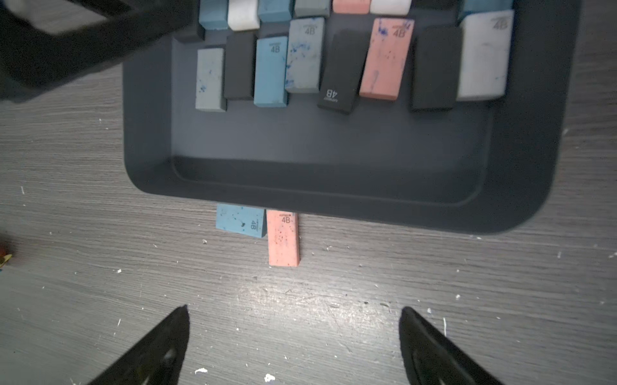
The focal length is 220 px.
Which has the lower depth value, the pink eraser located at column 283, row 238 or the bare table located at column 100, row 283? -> the pink eraser
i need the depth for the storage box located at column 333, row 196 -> 6.5 inches
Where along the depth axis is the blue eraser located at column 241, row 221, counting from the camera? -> 7.1 inches
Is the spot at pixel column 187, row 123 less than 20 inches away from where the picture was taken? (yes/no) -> yes
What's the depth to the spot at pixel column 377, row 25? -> 5.6 inches
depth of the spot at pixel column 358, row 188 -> 6.4 inches
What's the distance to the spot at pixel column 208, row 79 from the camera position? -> 7.1 inches
